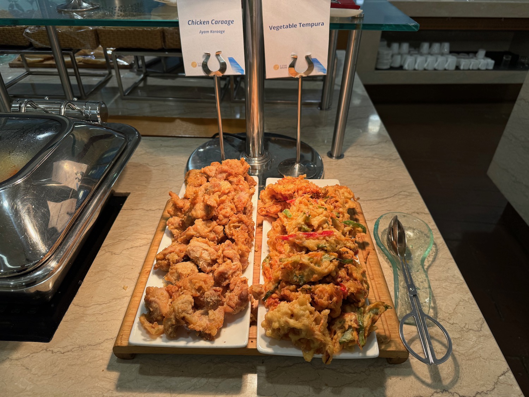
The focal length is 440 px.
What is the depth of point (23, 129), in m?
0.716
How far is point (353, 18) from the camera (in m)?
0.765
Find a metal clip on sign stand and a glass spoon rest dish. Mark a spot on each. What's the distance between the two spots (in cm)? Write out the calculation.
Metal clip on sign stand: at (297, 161), depth ≈ 94.7 cm
Glass spoon rest dish: at (412, 257), depth ≈ 77.9 cm
Offset in the image plane ≈ 26.2 cm
Depth offset = 94.7 - 77.9 = 16.8 cm
Straight-line distance = sqrt(offset in the image plane^2 + depth offset^2) = sqrt(26.2^2 + 16.8^2) = 31.1 cm
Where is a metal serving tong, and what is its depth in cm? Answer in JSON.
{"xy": [413, 300], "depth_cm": 65.4}
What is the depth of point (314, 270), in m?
0.596
